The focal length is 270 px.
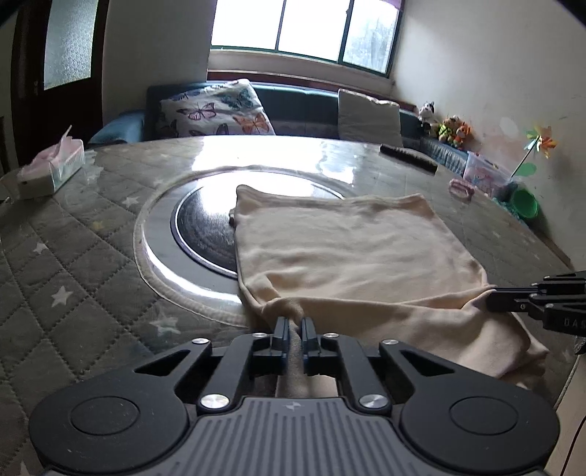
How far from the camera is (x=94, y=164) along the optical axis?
37.3 centimetres

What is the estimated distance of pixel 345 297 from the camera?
21.7 centimetres

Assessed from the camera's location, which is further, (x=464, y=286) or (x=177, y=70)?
(x=177, y=70)

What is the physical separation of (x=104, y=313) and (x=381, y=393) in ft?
0.651

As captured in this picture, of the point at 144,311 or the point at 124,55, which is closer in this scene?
the point at 144,311

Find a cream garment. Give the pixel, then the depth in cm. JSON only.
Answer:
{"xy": [351, 248], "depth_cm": 28.3}

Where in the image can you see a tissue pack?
(51,166)

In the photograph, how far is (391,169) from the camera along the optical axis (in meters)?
0.544

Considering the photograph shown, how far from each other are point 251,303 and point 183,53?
1974 mm

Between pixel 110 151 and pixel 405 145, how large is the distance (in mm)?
2332

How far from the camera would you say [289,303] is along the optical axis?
175 millimetres

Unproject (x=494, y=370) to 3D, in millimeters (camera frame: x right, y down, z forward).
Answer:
(157, 89, 158)

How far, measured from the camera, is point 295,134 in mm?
1844

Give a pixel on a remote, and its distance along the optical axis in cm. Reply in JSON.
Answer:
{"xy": [408, 157], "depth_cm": 64.2}

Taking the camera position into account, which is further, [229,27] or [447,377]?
[229,27]

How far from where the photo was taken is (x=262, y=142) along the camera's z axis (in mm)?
544

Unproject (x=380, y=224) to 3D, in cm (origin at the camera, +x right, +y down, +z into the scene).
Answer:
(10.8, -4.1, 33.1)

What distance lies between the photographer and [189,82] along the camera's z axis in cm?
150.5

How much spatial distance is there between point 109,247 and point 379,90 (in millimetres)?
3235

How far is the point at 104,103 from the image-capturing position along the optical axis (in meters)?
1.327

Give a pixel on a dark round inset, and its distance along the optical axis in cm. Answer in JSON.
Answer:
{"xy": [204, 227], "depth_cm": 28.0}
